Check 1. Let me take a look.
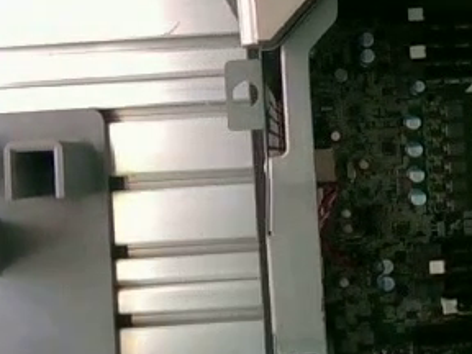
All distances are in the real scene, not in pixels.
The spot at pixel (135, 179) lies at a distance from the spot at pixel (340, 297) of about 0.136 meters.
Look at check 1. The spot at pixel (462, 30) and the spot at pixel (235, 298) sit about 0.201 meters from each other.
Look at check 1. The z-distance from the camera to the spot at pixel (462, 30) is 0.344 meters.
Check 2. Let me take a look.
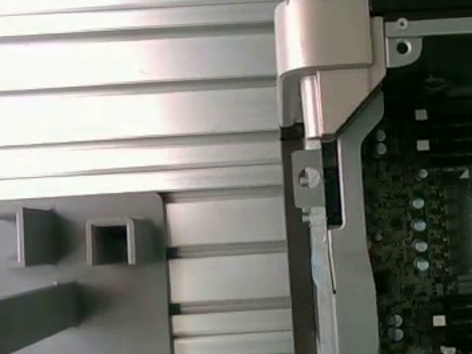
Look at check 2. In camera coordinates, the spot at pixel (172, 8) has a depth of 0.397 meters.
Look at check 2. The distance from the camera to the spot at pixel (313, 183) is 0.222 meters.
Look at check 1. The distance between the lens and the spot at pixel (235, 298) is 0.385 meters.
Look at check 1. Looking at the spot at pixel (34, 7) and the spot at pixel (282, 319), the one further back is the spot at pixel (34, 7).
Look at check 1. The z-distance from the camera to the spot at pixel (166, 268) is 0.389 meters.
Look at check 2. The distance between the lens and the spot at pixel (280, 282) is 0.370 meters.
